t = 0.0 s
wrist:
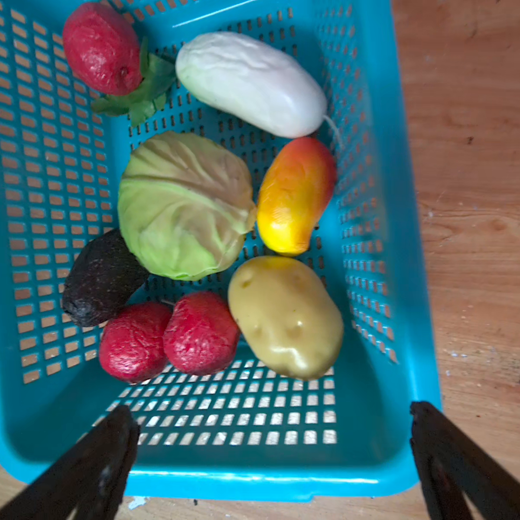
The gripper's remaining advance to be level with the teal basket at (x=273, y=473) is 2 cm.
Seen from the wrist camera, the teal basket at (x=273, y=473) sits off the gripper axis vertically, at 7 cm down.
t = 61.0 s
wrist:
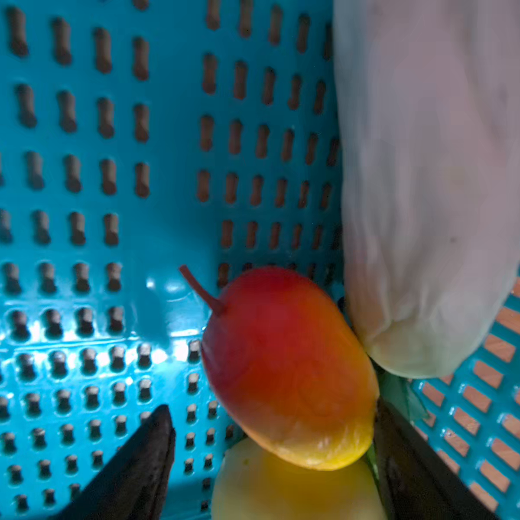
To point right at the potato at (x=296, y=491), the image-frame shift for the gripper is down.
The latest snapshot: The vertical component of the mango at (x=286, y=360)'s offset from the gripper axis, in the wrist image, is 3 cm up.
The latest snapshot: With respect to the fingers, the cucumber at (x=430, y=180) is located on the right.
